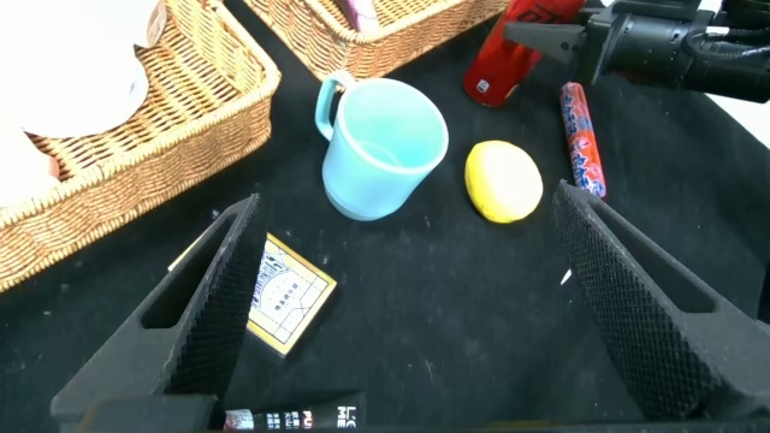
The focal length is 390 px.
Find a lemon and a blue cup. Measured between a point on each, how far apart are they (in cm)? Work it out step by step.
Lemon: pixel (503, 182), depth ≈ 34.1 cm
Blue cup: pixel (386, 136), depth ≈ 32.0 cm
Gap in the image plane ≈ 10.9 cm
Depth gap = 34.1 - 32.0 = 2.1 cm
Total distance = √(gap in the image plane² + depth gap²) = √(10.9² + 2.1²) = 11.1 cm
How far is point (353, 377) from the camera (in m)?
0.27
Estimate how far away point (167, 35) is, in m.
0.34
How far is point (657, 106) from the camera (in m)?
0.54
